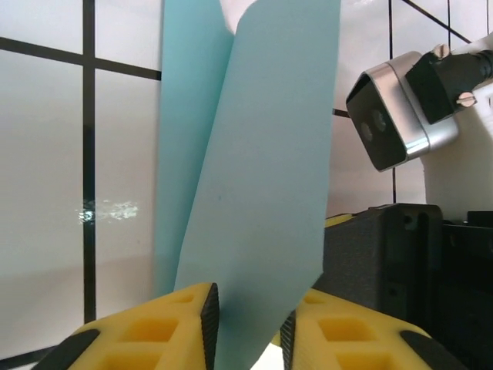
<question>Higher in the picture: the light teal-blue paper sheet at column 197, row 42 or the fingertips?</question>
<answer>the light teal-blue paper sheet at column 197, row 42</answer>
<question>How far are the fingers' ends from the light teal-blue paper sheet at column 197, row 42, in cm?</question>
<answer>approximately 10.8 centimetres</answer>
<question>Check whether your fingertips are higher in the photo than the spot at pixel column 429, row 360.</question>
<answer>yes</answer>
